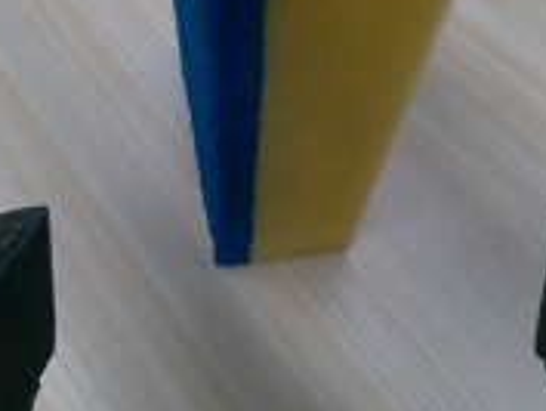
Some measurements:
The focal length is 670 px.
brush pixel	Not in frame
distance from camera to the spot at pixel (279, 159) (inches)	4.6
the upright sponge at (319, 26) z distance from camera (inches)	3.4
